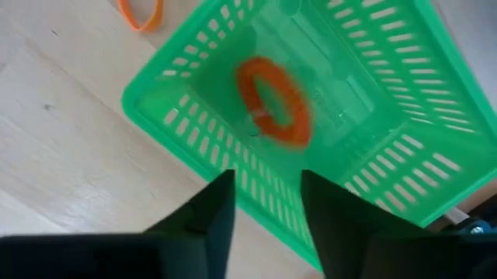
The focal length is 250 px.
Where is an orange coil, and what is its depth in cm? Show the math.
Pixel: (292, 134)
Endpoints: (252, 59), (299, 146)
Size in pixels = sqrt((299 - 252)^2 + (146 - 59)^2) = 99 px
Actual size: about 6.5 cm
Depth = focal length * actual size / size in pixels = 250 * 6.5 / 99 = 16.4 cm
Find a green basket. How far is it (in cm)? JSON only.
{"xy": [402, 146], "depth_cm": 16.4}
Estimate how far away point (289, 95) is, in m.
0.159
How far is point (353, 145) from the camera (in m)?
0.174
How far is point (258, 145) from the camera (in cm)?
16.7
